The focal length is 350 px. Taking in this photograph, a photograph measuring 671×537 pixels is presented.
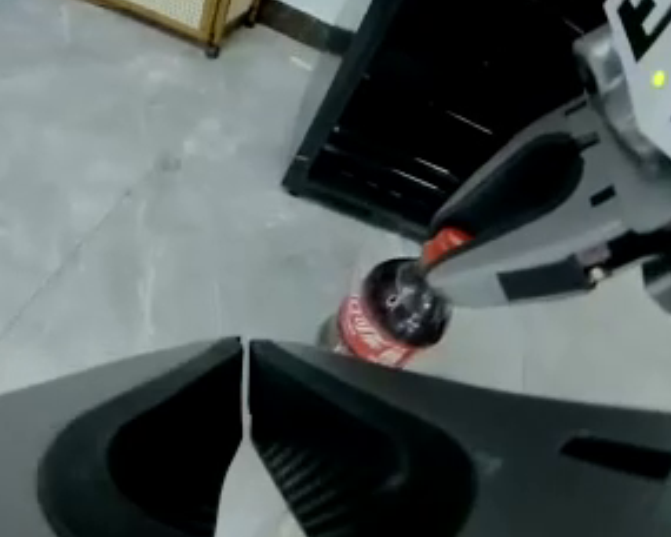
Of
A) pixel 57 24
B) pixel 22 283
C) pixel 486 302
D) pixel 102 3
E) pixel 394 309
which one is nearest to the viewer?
pixel 486 302

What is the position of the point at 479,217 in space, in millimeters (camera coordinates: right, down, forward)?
(83, -26, 207)

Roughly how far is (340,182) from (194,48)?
1.830ft

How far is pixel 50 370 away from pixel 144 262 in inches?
7.90

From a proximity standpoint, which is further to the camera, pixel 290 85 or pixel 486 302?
pixel 290 85

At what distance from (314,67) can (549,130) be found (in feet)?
3.006

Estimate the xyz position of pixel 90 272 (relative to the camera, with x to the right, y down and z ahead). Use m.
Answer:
(-0.342, 0.022, 0.439)

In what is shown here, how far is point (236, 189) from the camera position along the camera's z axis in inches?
24.18

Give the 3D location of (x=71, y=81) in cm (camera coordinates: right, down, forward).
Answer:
(-54.8, -37.3, 53.9)

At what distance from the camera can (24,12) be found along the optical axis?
1.786 feet

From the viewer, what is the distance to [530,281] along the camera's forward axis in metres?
0.148

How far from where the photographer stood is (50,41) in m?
0.549

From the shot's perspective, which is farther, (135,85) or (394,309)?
(135,85)

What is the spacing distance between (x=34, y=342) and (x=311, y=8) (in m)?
1.051

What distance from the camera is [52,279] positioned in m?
0.409

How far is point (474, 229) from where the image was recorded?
21.1 centimetres

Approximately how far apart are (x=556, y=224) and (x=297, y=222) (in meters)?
0.534

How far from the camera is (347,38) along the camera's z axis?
0.441m

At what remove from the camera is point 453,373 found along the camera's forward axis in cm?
65.7

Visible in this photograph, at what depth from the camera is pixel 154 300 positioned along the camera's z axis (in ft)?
1.549

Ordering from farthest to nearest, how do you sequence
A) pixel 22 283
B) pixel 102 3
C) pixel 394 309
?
pixel 102 3 > pixel 22 283 > pixel 394 309

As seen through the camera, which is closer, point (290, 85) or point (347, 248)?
point (347, 248)

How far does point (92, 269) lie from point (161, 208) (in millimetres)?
152
